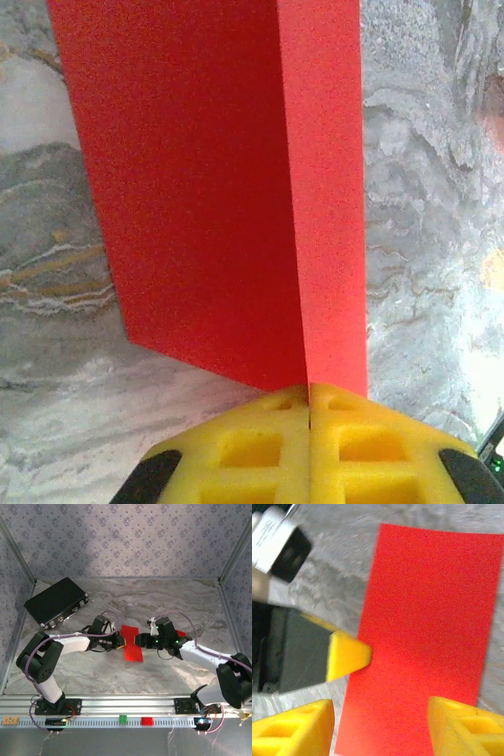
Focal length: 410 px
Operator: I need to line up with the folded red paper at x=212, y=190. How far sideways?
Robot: About 1.7 centimeters to the left, I think.
